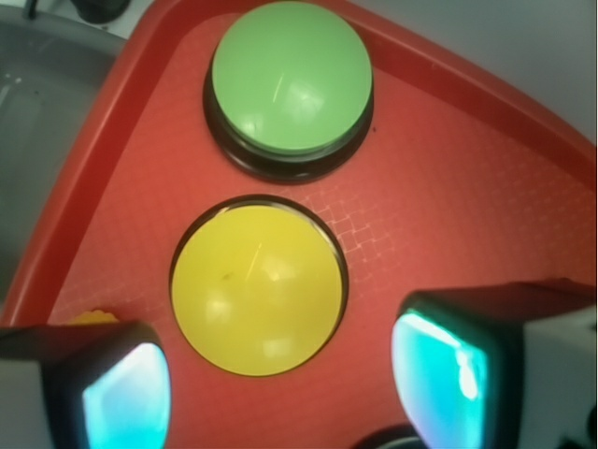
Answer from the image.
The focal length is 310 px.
**Looking at this photo, what's the depth of point [592, 152]?**
0.159 m, roughly.

**Identify whichever of point [314, 117] and point [220, 390] lies farther from the camera.**
Farther: point [220, 390]

**Estimate the camera's range to point [306, 242].**
It's 0.126 m away.

**What's the distance from my viewpoint to point [573, 254]?**
0.165 m, roughly.

**Camera-to-point [533, 207] range?**
Roughly 0.165 m from the viewpoint.

**How much distance separates the camera from point [182, 111]?**
Close to 0.158 m.

